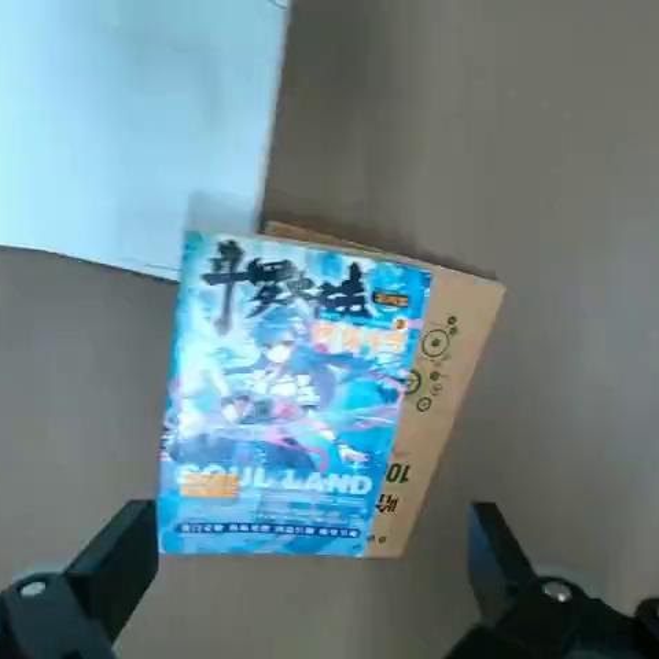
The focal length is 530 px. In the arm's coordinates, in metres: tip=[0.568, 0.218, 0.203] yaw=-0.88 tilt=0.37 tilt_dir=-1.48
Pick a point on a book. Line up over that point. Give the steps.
Book: pixel (294, 398)
Spot straight below the gripper: (246, 336)
Gap right in the picture ≈ 0.026 m
Gap up in the picture ≈ -0.044 m
Picture right, in the arm's axes = (cos(yaw), sin(yaw)) = (cos(-0.88), sin(-0.88)) = (0.637, -0.771)
Picture up, in the arm's axes = (-sin(yaw), cos(yaw)) = (0.771, 0.637)
Move = gap right * picture right + gap up * picture up = 0.026 * (0.637, -0.771) + (-0.044) * (0.771, 0.637) = (-0.017, -0.048) m
New position = tip + move = (0.568, 0.218) + (-0.017, -0.048) = (0.551, 0.170) m
Length of the move = sqrt((-0.017)^2 + (-0.048)^2) = 0.051 m
Lined up before the move (within 0.02 m)? 0.051 >= 0.02, so no
